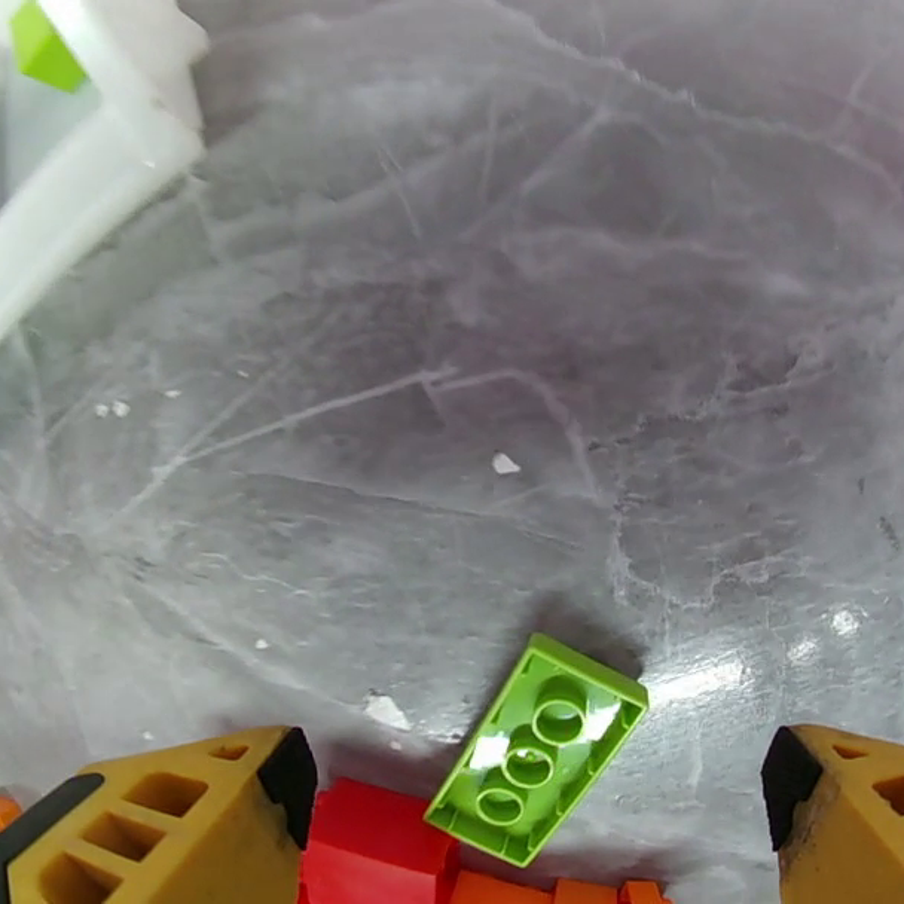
Check whether the red bricks near (369, 848) sits less than 140 mm away from the jaw tips.
[a] No
[b] Yes
b
